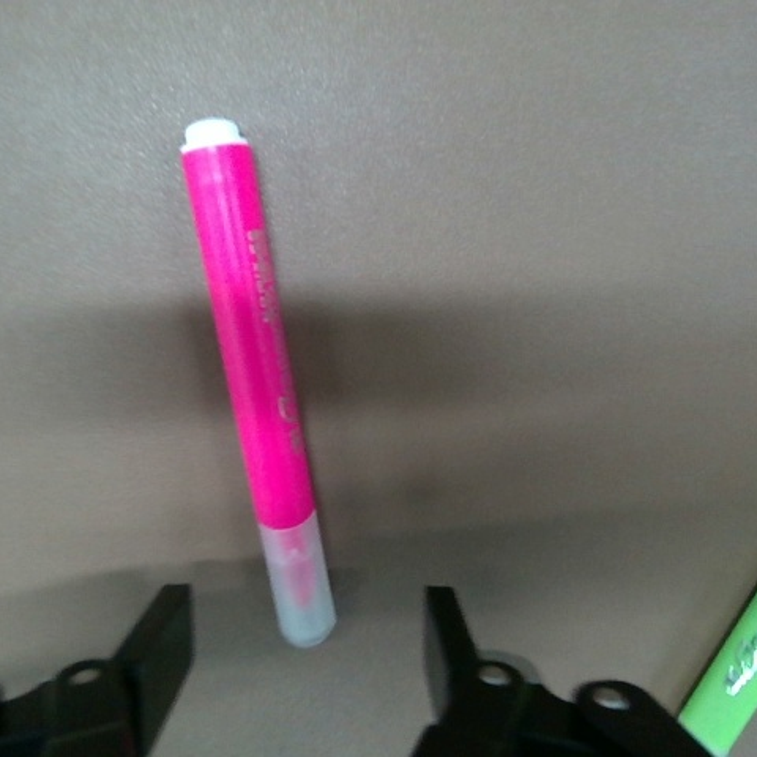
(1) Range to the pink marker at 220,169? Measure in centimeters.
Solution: Roughly 13 cm.
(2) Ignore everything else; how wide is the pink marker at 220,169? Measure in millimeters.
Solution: I'd put it at 15 mm.
